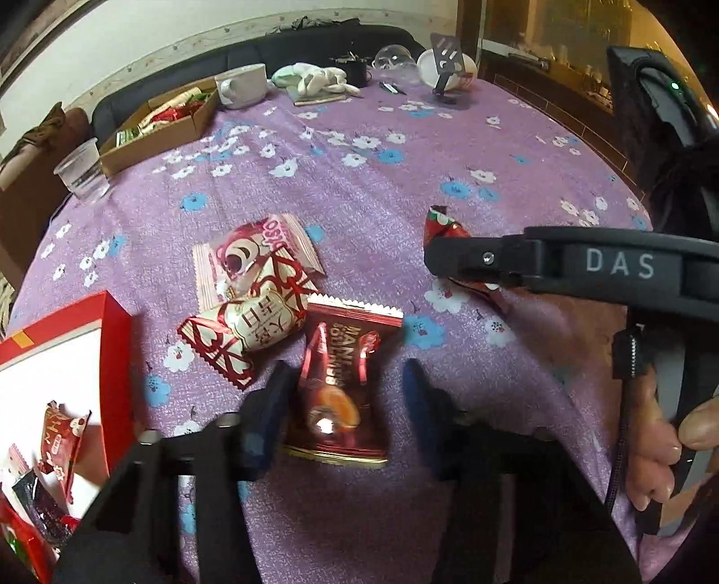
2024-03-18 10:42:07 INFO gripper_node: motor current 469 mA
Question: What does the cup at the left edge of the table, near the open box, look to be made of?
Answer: It looks like clear plastic.

Question: Estimate depth: the point at column 392, row 105. (Unit: centimeters) Answer in JSON.
Answer: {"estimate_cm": 32.1}

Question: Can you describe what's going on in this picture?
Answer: Wrapped sweets lie on a flowery cloth in front of a gripper, with boxes, a cup and other items around them and a hand holding a black device on the right.

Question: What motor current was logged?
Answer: 469 mA

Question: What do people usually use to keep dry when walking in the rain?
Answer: An umbrella or a raincoat

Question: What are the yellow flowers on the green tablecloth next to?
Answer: The tablecloth is purple, and its flowers are white and blue rather than yellow.

